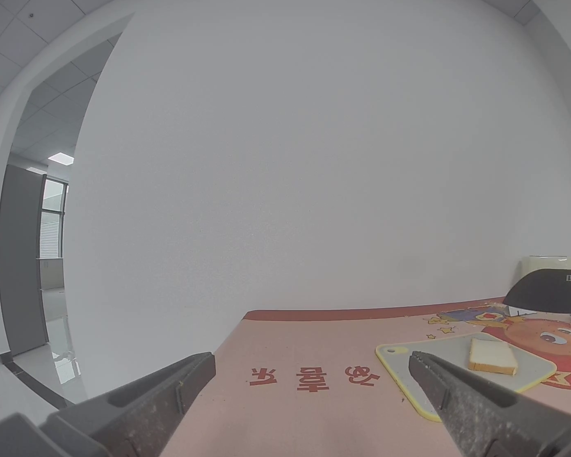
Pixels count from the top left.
How far are the board at x=448, y=350 and the surface at x=219, y=256 from each other in centimetres? No need to be exact.
=> 62 centimetres
Who is nearer to the camera, the surface at x=397, y=199 or the board at x=448, y=350?
=> The board at x=448, y=350
What's the camera's distance to the surface at x=355, y=373 in centimetres? No need to be exact.
=> 25 centimetres
Which one is deeper in the image, the surface at x=288, y=145 or the surface at x=391, y=313?
=> The surface at x=288, y=145
What's the distance to the surface at x=270, y=337 from the camera position in centimetres? No need to be exact.
=> 41 centimetres
